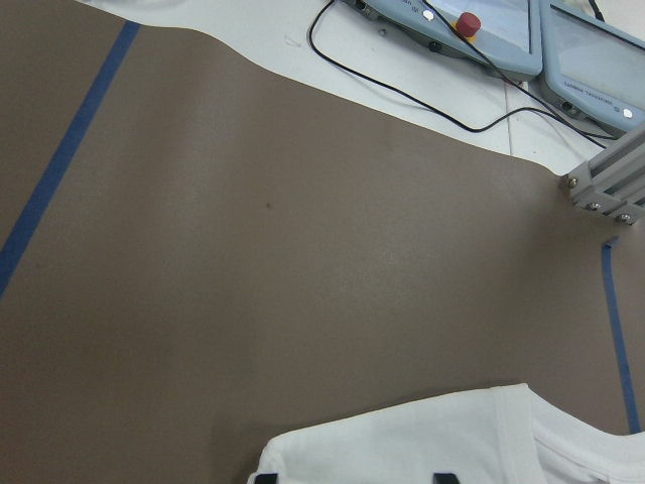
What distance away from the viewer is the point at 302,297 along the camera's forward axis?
0.278 m

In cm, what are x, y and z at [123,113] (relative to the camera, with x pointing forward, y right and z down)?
(29.4, -12.5, -8.2)

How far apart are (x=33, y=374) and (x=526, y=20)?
72.7 cm

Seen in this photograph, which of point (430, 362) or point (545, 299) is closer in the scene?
point (430, 362)

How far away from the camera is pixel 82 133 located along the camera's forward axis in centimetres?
27.8

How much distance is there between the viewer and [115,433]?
0.216 meters

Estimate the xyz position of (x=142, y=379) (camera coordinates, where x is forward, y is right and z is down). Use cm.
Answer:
(23.0, -8.9, 6.6)

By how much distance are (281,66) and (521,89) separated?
313mm

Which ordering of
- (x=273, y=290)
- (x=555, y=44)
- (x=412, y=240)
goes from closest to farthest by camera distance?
(x=273, y=290) → (x=412, y=240) → (x=555, y=44)

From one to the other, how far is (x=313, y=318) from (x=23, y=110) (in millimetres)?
209

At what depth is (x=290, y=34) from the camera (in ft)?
1.762

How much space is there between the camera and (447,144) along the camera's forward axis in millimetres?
380

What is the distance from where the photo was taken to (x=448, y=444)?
10.51 inches

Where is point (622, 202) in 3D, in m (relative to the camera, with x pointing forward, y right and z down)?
(0.381, 0.244, -0.035)

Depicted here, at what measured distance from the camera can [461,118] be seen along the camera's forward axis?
571 mm

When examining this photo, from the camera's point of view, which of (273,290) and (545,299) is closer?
(273,290)

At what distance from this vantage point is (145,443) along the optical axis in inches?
8.61

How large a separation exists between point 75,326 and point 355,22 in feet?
1.654

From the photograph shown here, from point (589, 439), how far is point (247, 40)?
18.76 inches

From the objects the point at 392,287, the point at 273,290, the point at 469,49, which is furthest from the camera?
the point at 469,49

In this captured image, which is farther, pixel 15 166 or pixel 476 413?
pixel 476 413

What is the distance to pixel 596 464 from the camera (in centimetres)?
29.3

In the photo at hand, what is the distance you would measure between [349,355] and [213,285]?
87 millimetres
